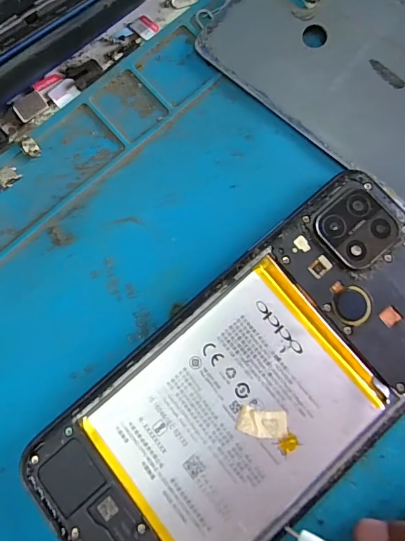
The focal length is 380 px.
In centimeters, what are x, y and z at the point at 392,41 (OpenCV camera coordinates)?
(7.8, -9.4, 14.8)

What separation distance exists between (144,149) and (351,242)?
0.09 metres

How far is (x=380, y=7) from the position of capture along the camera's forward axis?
14.8 centimetres

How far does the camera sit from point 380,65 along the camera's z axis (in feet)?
0.49

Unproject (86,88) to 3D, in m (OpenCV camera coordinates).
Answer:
(-0.048, -0.076, 0.146)

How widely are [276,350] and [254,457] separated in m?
0.04

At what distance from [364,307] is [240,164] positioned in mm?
70

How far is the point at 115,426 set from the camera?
5.29 inches

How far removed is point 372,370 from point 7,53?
0.530 feet

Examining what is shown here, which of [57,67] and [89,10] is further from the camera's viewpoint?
[57,67]

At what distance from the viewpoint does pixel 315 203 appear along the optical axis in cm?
14.4

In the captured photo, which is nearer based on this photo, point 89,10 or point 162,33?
point 89,10

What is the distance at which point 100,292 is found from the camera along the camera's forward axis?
14.4cm

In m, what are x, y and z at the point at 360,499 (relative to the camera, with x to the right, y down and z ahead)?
(0.053, 0.075, 0.146)

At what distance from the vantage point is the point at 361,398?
0.460ft

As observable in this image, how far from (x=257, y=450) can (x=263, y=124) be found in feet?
0.39

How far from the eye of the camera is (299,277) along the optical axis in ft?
0.47

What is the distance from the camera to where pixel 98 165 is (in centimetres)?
14.5

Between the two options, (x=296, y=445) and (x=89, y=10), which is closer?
(x=89, y=10)

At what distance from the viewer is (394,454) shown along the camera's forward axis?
14.7 centimetres

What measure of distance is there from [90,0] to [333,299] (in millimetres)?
134
